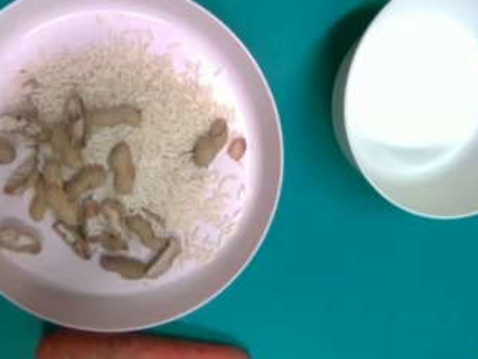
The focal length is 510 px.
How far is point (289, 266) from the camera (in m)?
0.314
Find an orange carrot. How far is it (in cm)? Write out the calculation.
Position in the image: (75, 353)
Opposite edges: (36, 352), (247, 352)
Size in the image = 247 - 36 = 211 px
Real size ≈ 12.8 cm
Depth = focal length * real size / size in the image = 510 * 12.8 / 211 = 30.9 cm
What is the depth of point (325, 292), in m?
0.320
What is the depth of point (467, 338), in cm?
33.6
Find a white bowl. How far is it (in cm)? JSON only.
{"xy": [455, 87], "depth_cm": 28.7}
